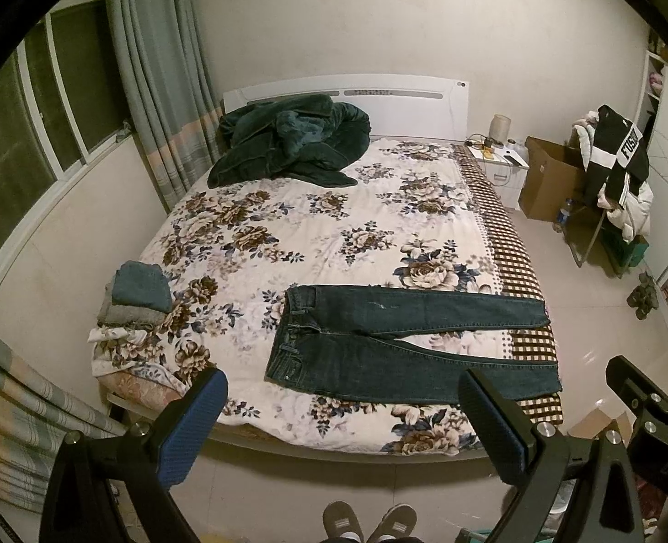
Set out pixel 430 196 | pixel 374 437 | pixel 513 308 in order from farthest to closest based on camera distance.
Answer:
pixel 430 196, pixel 513 308, pixel 374 437

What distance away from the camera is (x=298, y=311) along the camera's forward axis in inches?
33.61

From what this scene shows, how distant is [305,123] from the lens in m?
1.414

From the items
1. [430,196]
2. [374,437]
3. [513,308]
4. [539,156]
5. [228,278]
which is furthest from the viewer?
[539,156]

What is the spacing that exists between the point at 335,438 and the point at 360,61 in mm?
2084

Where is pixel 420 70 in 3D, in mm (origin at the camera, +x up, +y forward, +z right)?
(1406, 1499, 585)

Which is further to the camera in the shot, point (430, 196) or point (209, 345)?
point (430, 196)

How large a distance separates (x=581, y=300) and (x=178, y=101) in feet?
9.650

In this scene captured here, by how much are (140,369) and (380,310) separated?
0.849 metres

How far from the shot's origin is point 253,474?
0.878 metres

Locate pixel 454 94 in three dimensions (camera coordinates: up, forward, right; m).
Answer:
(1.272, 1.548, 0.834)

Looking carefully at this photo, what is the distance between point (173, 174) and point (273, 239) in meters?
0.977

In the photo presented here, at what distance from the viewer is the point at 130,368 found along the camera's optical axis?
75.3 centimetres

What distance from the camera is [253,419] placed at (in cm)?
65.0

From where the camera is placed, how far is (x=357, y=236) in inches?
42.09

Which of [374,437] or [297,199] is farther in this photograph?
[297,199]

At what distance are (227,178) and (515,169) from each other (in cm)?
190.7

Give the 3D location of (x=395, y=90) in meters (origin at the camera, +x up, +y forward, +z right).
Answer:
(1.266, 1.609, 0.416)

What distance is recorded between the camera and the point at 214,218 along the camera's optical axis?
1232mm

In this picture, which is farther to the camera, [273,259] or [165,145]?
[165,145]

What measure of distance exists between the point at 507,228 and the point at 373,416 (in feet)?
3.107

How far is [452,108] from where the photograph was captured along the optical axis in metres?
1.620

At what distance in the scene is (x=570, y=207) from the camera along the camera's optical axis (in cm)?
154.9
